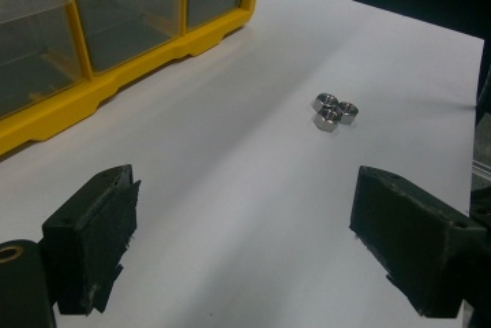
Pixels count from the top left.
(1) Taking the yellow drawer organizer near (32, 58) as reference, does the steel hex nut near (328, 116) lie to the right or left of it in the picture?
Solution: Right.
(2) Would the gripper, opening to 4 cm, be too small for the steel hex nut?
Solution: Nope.
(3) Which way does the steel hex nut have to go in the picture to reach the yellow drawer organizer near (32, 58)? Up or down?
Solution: Up.
